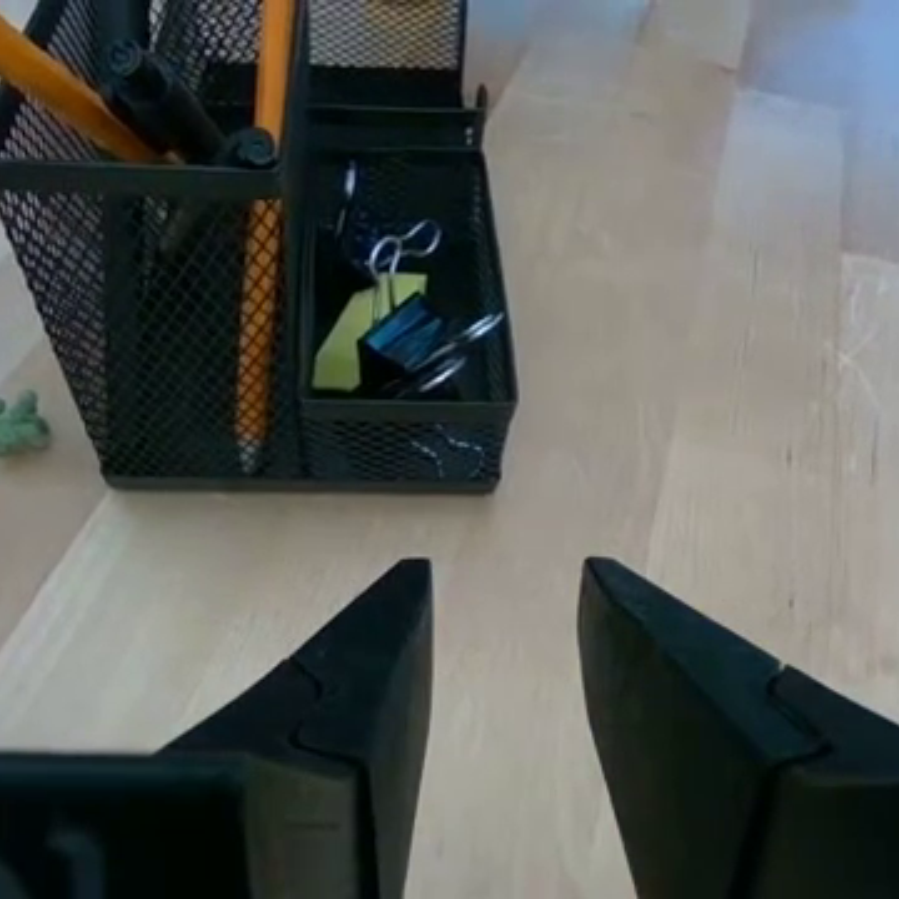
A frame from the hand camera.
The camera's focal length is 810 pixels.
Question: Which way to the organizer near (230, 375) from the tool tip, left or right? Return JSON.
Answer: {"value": "left"}

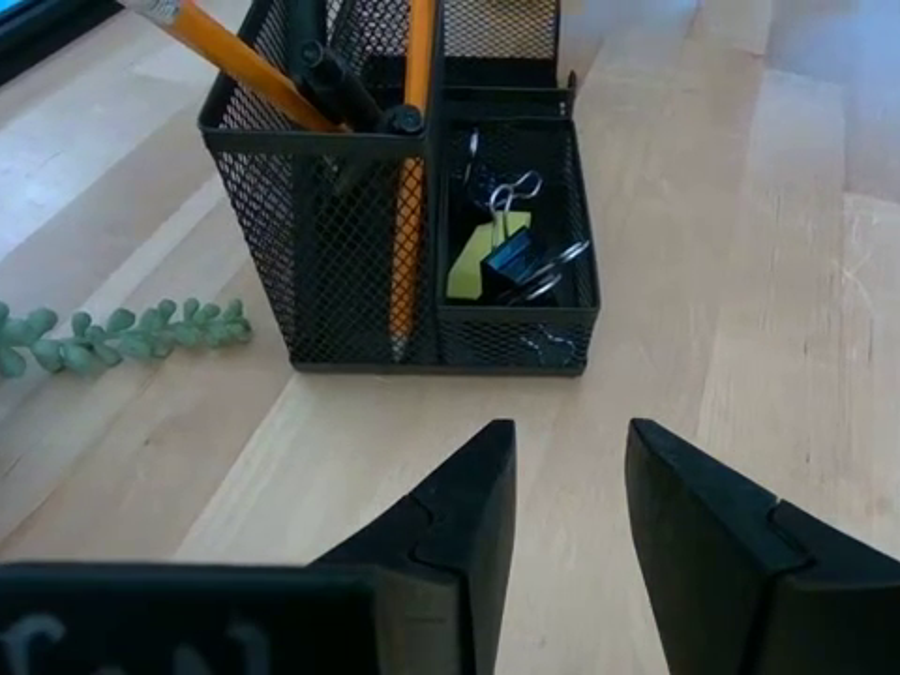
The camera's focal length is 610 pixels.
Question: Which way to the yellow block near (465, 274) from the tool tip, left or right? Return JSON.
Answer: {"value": "left"}

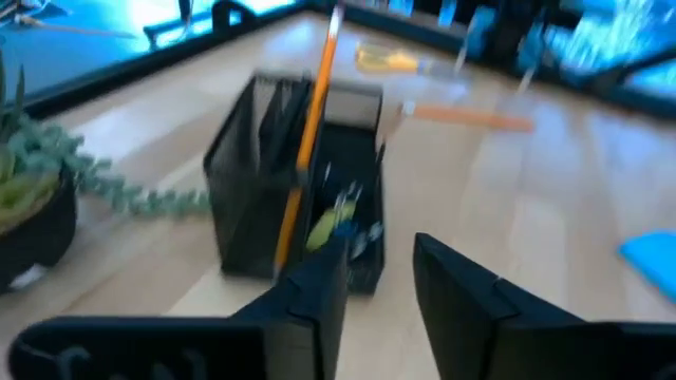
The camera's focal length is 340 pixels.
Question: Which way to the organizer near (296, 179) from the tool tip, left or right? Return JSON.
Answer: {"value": "left"}

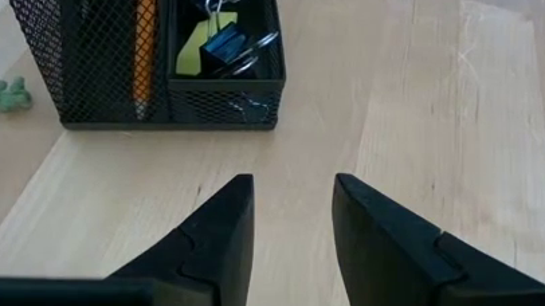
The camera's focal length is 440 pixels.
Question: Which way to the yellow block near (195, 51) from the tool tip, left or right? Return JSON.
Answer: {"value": "left"}

